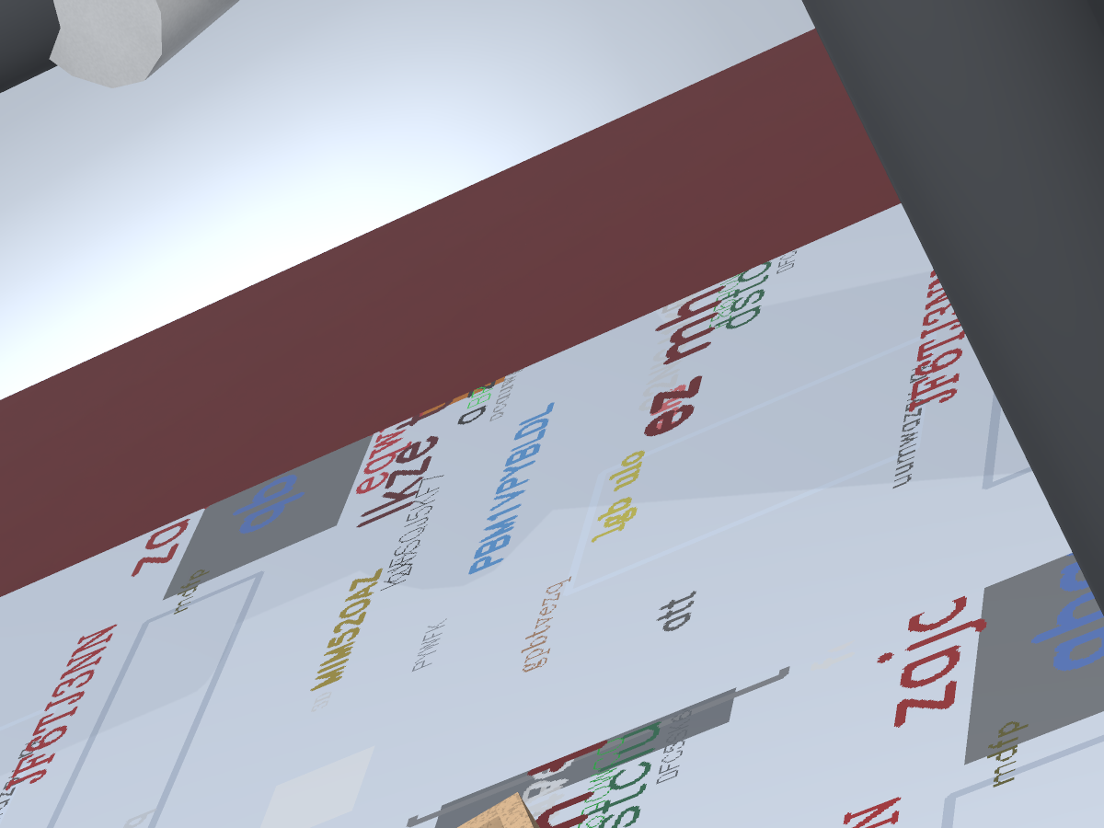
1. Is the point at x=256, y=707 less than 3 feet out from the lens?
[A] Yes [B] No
[B] No
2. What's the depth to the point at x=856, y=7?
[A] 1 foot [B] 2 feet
[B] 2 feet
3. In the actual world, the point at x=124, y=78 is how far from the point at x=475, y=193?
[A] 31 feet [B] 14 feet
[B] 14 feet
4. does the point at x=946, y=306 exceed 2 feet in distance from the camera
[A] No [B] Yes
[B] Yes
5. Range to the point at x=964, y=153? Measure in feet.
2 feet
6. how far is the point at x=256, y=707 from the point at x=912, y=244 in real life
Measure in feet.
1 foot
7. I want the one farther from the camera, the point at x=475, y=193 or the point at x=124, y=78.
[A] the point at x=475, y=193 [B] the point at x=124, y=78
[A] the point at x=475, y=193
